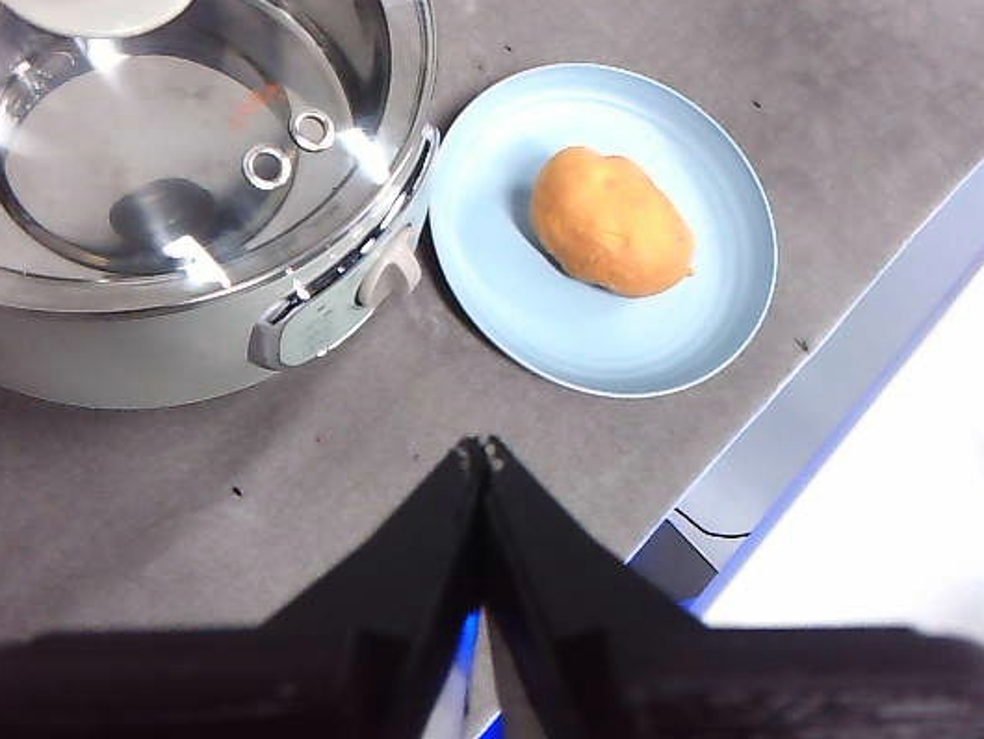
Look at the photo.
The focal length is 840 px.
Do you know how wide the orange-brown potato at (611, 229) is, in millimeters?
65 millimeters.
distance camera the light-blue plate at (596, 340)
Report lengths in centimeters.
45.4 centimeters.
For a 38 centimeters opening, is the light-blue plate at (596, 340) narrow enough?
Yes.
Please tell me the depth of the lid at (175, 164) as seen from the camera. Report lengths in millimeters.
379 millimeters.
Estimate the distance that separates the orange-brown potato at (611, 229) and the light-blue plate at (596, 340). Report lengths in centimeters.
6.2 centimeters.
